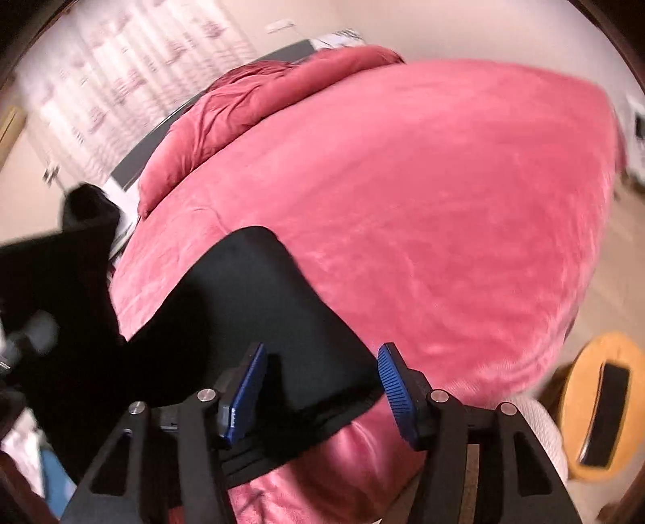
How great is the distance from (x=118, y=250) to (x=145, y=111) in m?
1.072

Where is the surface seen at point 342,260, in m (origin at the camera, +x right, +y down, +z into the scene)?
(0.018, -0.017, 0.206)

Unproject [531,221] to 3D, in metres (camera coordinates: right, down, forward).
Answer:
(0.171, -0.048, 0.144)

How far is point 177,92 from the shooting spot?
1.201 metres

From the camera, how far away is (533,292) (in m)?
0.121

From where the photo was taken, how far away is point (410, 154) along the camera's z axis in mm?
258

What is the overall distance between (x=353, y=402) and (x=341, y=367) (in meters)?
0.023

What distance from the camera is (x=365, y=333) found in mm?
161

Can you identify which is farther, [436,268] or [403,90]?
[403,90]

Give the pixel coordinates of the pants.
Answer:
[258,323]

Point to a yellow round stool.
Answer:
(581, 403)

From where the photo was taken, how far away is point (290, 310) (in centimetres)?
17.6

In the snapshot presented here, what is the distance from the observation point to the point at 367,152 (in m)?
0.299

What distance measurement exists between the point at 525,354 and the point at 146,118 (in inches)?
84.91

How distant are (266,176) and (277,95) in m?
0.884

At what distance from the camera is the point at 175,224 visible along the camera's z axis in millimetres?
503

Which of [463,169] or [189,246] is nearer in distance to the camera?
[463,169]

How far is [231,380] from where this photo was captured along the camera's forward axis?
0.280ft

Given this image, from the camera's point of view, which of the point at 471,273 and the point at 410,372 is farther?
the point at 471,273
